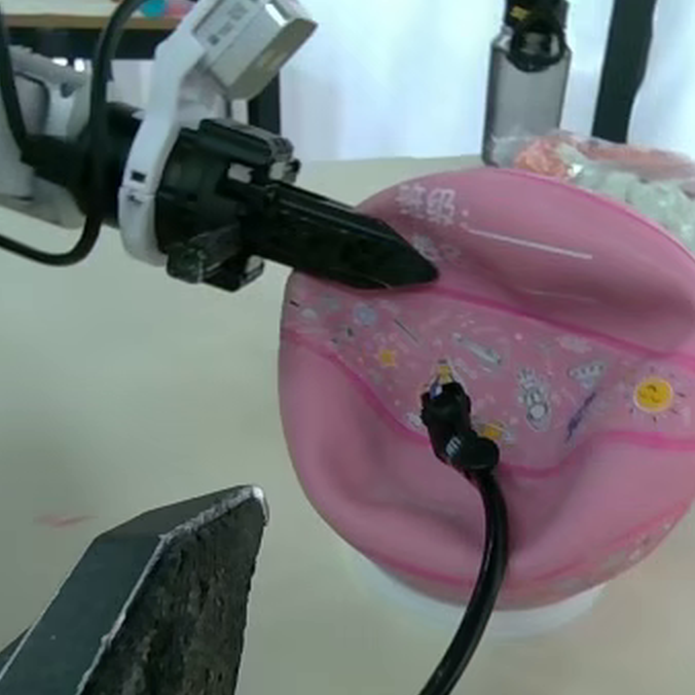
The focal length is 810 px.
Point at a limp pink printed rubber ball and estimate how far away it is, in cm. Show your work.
Position in the image: (576, 321)
Opposite edges: (507, 171), (507, 607)
Apparent size = 607 - 171 = 436 px
Physical size ≈ 16.1 cm
Depth = focal length · physical size / apparent size = 810 · 16.1 / 436 = 29.9 cm
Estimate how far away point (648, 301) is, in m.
0.280
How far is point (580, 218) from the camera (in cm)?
28.9
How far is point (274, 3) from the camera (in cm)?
28.8
